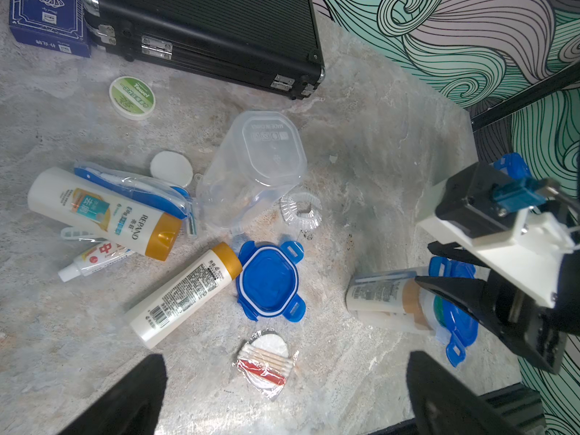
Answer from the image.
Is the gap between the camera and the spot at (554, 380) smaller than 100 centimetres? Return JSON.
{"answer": true}
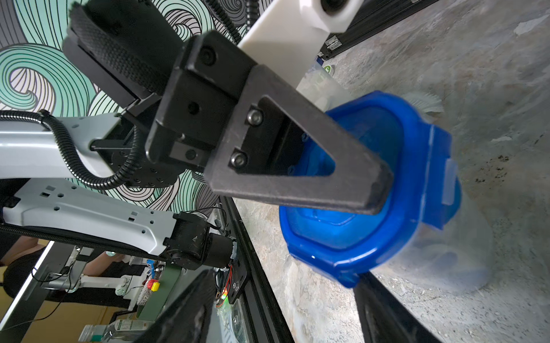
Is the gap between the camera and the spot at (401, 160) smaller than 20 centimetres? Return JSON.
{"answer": true}
